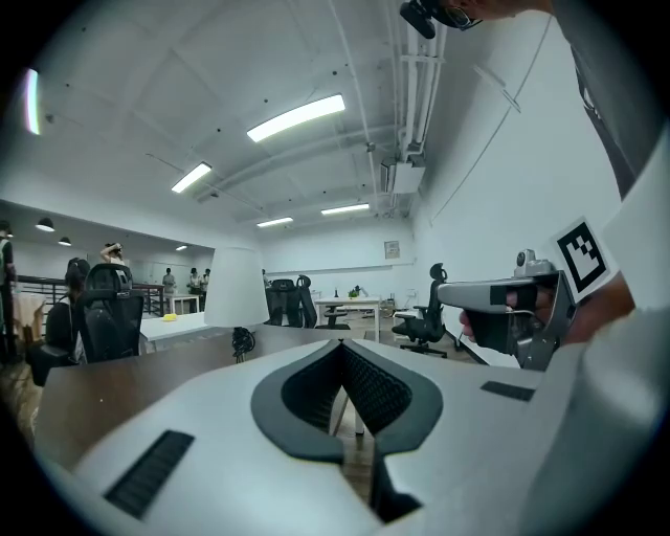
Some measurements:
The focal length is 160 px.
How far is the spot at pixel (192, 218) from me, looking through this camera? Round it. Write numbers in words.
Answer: two hundred ninety-eight centimetres
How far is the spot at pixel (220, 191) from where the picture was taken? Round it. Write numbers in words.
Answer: two hundred fifty-six centimetres
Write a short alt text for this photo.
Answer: A fisheye view from a gripper shows a white-walled office with desks, black chairs and ceiling lights.
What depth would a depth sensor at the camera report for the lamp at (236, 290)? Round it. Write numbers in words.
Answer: twenty-seven centimetres
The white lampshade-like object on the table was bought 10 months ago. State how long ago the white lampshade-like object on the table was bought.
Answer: 10 months ago
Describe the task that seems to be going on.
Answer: Someone seems to be operating hand-held grippers at a table, perhaps to record a manipulation demonstration.
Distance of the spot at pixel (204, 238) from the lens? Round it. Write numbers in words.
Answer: three hundred thirty-eight centimetres
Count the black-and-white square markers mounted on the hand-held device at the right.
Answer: There is one black-and-white square marker on the device.
